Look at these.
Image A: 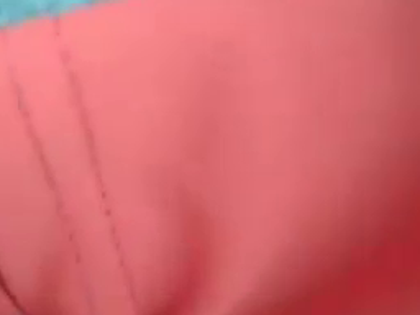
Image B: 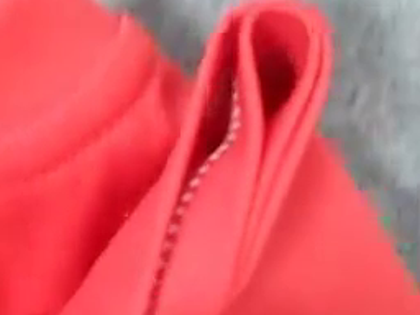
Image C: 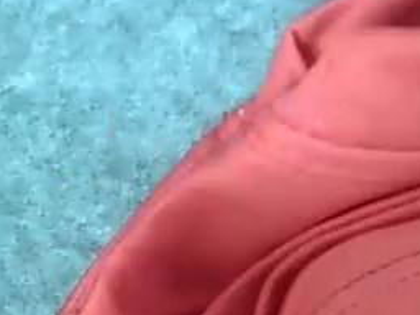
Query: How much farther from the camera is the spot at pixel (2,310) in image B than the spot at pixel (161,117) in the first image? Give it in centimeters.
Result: 4.1 cm
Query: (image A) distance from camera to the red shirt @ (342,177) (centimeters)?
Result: 9.6 cm
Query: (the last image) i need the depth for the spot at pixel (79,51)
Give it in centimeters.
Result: 13.1 cm
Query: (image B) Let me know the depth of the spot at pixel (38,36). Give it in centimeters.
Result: 13.0 cm
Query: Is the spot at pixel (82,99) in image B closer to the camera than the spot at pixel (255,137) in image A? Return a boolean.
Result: false
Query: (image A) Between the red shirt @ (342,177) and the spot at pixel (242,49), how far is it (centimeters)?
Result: 2.2 cm
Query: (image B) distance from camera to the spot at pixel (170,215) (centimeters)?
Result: 12.1 cm
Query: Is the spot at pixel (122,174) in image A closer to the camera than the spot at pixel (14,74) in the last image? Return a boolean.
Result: true
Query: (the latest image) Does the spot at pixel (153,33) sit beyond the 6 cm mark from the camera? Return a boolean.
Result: true
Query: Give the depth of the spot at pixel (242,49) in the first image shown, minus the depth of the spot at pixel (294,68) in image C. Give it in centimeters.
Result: -3.6 cm
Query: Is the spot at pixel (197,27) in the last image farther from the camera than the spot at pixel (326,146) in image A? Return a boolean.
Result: true
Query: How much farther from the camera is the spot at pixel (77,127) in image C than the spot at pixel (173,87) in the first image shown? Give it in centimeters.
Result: 4.6 cm
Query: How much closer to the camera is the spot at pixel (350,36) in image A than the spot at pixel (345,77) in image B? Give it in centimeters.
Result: 6.4 cm
